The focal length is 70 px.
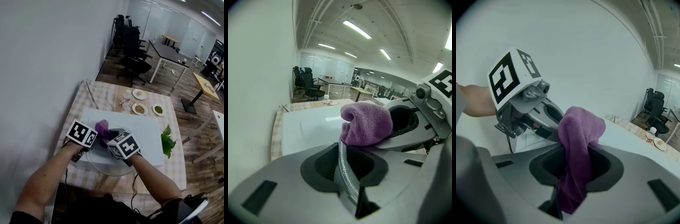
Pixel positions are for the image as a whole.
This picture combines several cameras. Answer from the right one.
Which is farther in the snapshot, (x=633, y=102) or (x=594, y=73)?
(x=633, y=102)

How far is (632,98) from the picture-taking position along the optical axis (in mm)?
983

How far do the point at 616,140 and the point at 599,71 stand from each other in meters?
0.565

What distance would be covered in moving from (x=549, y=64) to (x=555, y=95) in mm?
198

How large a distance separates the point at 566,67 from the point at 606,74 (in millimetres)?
413

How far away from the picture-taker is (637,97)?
3.686 ft

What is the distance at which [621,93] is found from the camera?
0.742m

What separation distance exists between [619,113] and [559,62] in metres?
1.144

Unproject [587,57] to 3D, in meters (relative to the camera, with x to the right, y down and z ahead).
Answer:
(0.130, -0.408, 0.391)

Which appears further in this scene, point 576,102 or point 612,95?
point 612,95

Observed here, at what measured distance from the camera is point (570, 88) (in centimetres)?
45.5

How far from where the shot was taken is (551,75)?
37.1cm

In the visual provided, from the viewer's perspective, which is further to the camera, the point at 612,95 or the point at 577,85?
the point at 612,95

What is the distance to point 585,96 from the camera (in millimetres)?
527

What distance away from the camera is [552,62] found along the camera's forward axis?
339 mm

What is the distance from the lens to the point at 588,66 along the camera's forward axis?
1.408 feet

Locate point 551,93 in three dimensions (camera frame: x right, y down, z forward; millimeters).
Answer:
(-106, -118, 414)
